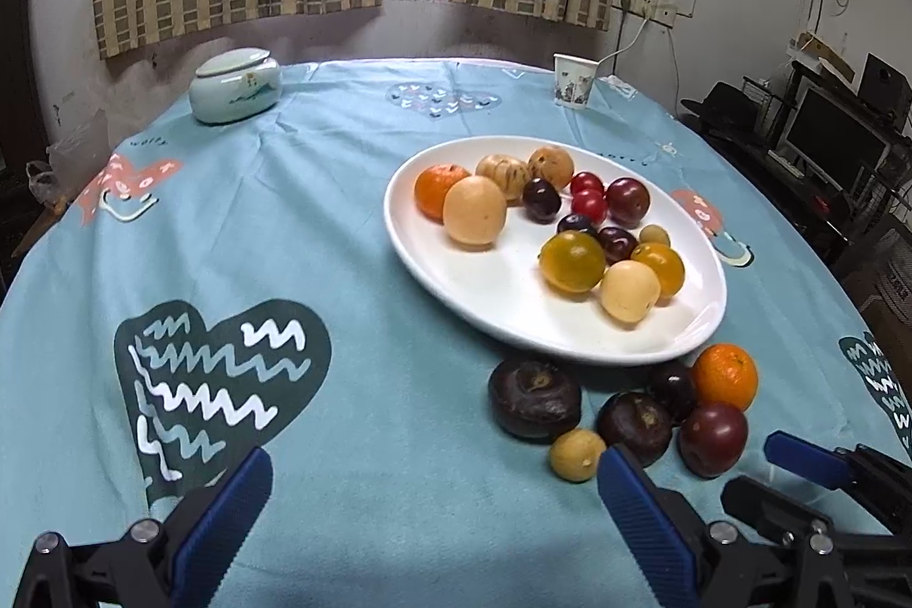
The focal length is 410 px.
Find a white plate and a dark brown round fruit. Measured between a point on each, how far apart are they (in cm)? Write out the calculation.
White plate: pixel (497, 290), depth ≈ 25.0 cm
Dark brown round fruit: pixel (537, 402), depth ≈ 18.1 cm
Gap in the image plane ≈ 5.9 cm
Depth gap = 25.0 - 18.1 = 6.9 cm
Total distance = sqrt(gap in the image plane^2 + depth gap^2) = sqrt(5.9^2 + 6.9^2) = 9.1 cm
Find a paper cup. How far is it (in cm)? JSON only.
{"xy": [573, 73], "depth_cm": 49.4}
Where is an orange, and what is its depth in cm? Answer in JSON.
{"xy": [723, 373], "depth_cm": 18.4}
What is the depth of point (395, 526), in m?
0.16
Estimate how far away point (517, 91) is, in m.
0.55
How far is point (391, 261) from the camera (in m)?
0.27
